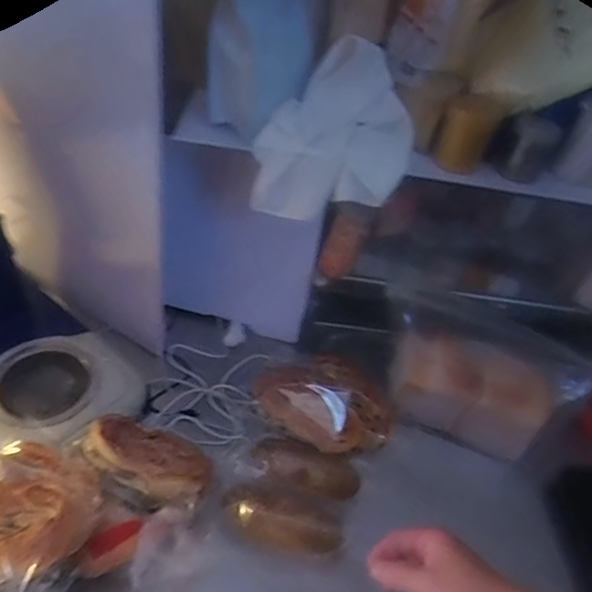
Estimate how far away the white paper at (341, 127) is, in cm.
66.0
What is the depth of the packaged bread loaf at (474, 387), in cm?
78.1
